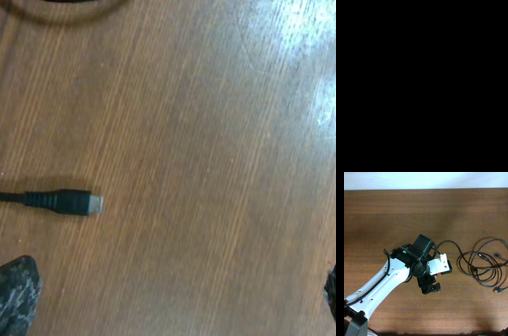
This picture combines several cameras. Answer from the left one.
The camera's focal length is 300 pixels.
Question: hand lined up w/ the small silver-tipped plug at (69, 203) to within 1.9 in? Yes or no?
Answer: No.

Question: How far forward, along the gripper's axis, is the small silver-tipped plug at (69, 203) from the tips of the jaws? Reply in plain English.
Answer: Roughly 3 in.

